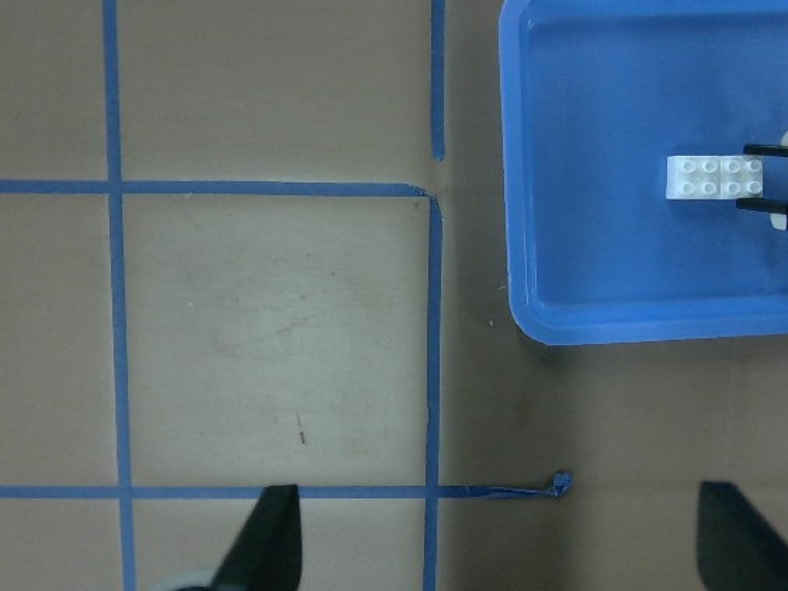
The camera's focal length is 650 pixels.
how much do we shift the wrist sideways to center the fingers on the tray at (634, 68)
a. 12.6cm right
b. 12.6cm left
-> a.
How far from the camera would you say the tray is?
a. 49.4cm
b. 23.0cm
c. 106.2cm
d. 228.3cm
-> a.
